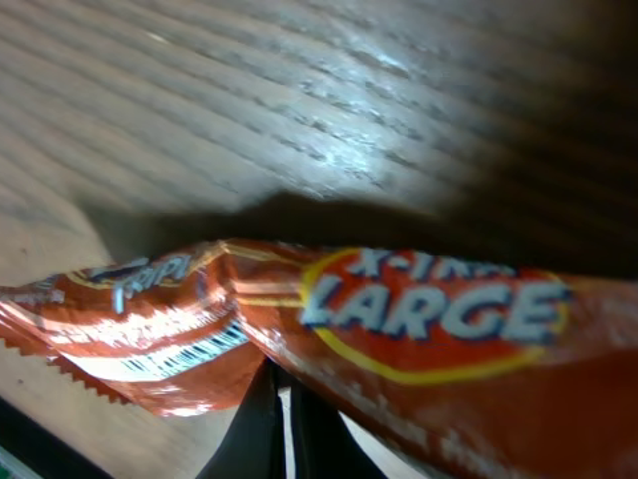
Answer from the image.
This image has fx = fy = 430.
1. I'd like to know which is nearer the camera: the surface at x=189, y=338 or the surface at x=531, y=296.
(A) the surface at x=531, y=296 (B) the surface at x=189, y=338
A
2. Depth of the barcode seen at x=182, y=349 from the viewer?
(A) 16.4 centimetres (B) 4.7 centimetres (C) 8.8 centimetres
C
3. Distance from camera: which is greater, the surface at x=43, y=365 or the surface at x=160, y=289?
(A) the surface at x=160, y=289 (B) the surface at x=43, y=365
B
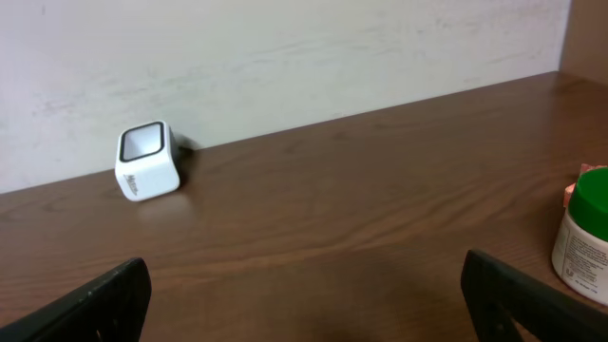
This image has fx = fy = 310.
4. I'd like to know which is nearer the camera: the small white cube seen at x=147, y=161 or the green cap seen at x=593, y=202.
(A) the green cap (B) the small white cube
A
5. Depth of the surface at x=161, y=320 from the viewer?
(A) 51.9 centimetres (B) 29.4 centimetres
B
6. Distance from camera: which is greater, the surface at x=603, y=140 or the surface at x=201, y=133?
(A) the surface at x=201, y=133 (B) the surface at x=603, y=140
A
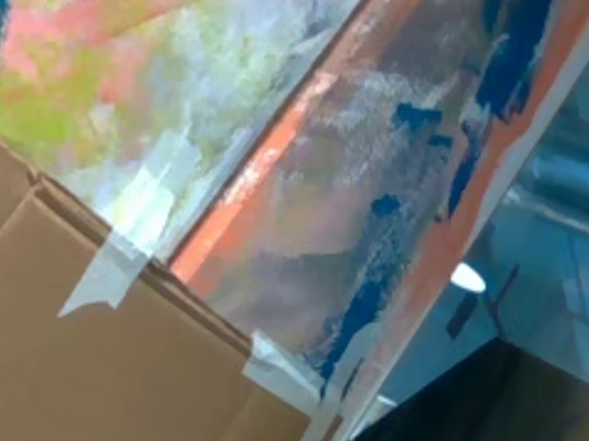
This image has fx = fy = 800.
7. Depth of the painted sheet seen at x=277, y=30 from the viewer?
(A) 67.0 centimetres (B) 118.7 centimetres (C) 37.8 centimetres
A
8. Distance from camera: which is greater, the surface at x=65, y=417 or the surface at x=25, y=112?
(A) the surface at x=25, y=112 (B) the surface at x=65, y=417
B
